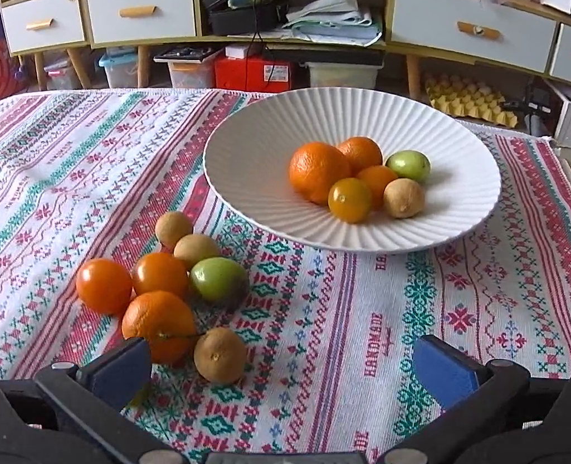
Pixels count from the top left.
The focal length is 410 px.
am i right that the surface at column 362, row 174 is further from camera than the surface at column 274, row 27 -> nope
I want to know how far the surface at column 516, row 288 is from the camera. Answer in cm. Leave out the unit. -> 24.0
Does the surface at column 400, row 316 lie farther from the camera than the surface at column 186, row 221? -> nope
